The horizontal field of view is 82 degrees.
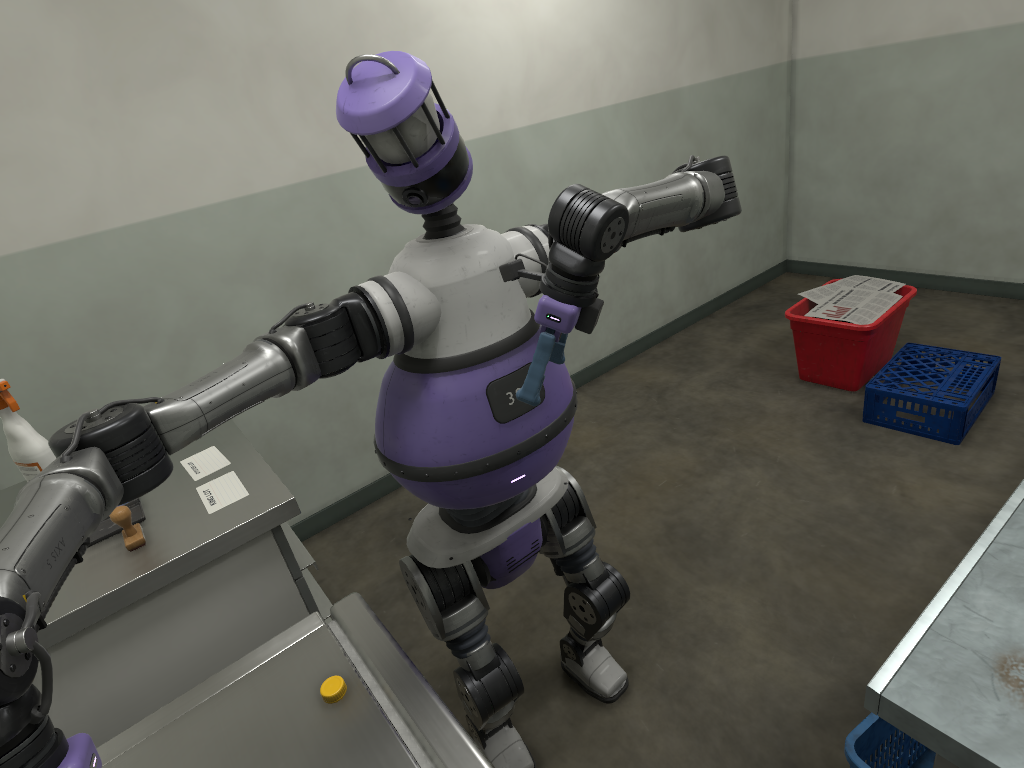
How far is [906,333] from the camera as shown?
312.1 cm

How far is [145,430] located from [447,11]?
7.222 feet

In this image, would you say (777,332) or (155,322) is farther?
(777,332)

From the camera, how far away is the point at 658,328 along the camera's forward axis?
3.54 metres

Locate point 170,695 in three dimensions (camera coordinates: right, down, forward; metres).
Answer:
(-0.625, 0.570, 1.085)

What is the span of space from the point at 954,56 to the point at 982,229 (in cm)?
90.9

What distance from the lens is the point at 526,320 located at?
1.06 metres

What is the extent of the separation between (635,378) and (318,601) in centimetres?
225.5

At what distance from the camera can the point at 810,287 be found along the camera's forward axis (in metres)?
3.90

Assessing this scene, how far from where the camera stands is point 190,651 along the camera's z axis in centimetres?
108.7

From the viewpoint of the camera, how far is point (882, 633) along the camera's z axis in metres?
1.64

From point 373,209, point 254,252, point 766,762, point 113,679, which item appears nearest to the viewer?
point 113,679

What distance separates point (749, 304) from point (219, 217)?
3.12 meters

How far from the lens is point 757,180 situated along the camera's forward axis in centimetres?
376.1

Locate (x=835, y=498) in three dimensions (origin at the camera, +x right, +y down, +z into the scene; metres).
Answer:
(1.165, 0.412, 2.137)

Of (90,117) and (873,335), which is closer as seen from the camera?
(90,117)

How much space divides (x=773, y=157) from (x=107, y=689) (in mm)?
4154

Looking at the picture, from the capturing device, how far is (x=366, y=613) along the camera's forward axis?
877 millimetres

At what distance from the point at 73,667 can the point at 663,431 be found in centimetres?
225.9

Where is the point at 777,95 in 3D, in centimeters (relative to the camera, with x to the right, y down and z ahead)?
(163.8, -178.0, 366.0)

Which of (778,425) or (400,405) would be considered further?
(778,425)

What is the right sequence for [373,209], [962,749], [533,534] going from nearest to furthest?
[962,749] < [533,534] < [373,209]

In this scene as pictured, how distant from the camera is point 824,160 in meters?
3.74
